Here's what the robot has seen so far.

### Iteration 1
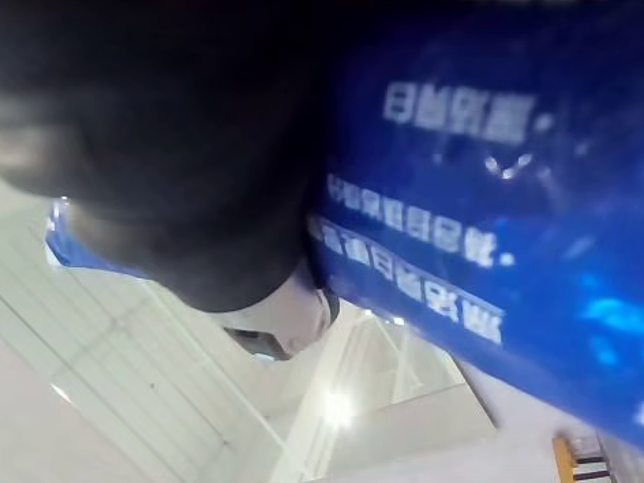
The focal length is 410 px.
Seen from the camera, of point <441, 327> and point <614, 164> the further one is point <441, 327>.

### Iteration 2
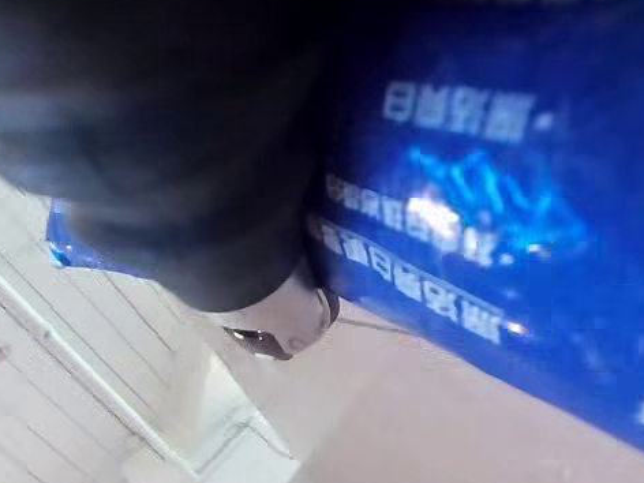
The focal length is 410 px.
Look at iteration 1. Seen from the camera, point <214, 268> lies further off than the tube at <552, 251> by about 1 in.
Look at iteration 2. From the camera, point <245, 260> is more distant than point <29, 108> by 1 in.
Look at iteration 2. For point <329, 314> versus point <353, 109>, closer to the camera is point <353, 109>.
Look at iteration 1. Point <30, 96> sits 2 in from the camera.
